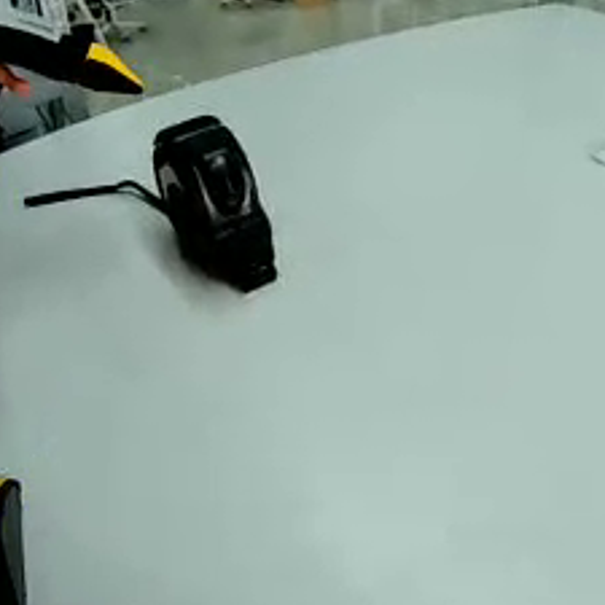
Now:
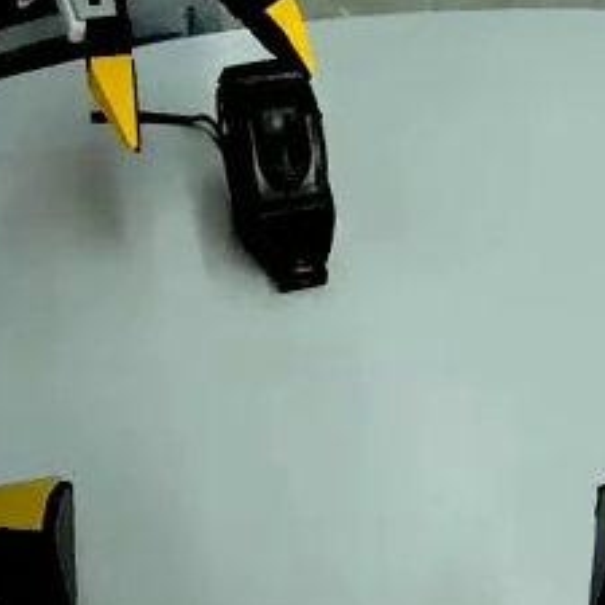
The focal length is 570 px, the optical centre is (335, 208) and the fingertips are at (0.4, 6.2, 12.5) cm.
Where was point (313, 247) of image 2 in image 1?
[261, 254]
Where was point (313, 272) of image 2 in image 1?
[266, 271]
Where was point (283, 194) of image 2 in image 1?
[229, 218]
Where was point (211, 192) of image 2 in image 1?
[157, 236]
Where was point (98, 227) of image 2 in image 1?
[62, 289]
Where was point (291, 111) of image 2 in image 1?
[225, 151]
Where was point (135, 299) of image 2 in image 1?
[125, 330]
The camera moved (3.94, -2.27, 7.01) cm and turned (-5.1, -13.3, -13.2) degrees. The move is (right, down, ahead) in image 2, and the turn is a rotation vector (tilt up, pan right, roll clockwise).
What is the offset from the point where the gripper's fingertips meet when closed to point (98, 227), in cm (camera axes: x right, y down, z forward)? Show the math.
Match in image 1: (62, 289)
Lens distortion: too large to triangulate
Depth by eye ≈ 30.1 cm
Right of the camera ≈ -13.4 cm
Down from the camera ≈ 1.1 cm
From the fingertips = (right, down, depth) - fingertips = (-13.4, 1.1, 30.1) - (0.4, 6.2, 12.5) = (-13.8, -5.1, 17.6) cm
If I closed now, would that point be between the fingertips? no
